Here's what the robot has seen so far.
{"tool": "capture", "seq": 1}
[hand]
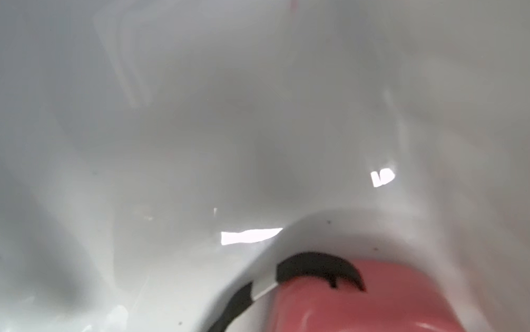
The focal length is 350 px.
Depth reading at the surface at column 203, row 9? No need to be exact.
7 cm
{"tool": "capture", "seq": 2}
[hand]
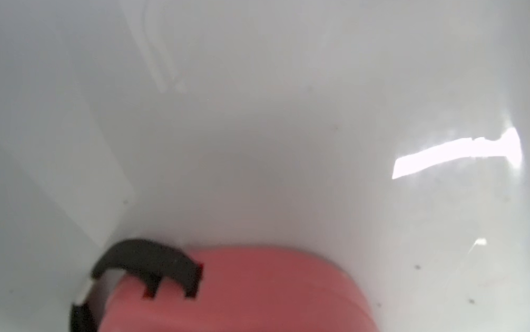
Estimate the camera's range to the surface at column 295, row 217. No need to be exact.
7 cm
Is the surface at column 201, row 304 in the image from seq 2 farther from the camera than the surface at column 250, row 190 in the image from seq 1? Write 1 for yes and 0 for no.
0
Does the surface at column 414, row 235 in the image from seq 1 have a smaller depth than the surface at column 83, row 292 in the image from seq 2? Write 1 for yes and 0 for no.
0
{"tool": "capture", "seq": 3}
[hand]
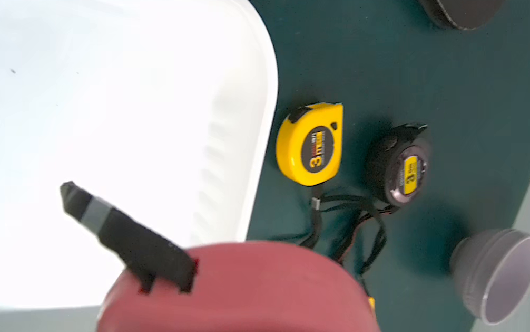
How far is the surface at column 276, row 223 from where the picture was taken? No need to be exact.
30 cm
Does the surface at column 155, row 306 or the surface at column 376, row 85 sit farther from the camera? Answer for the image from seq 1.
the surface at column 155, row 306
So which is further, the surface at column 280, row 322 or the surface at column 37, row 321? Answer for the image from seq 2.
the surface at column 37, row 321
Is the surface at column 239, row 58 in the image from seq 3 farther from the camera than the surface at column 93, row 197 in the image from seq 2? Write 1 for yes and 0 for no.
1
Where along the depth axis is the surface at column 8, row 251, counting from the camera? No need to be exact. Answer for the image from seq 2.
7 cm
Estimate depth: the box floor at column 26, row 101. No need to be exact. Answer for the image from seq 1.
8 cm
